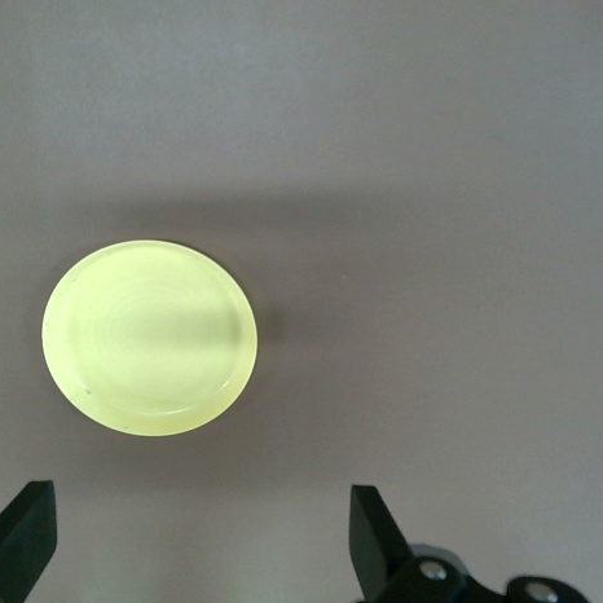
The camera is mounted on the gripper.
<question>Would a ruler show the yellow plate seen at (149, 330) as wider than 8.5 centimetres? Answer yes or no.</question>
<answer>Yes</answer>
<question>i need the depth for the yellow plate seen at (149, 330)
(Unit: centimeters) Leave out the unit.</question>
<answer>44.8</answer>
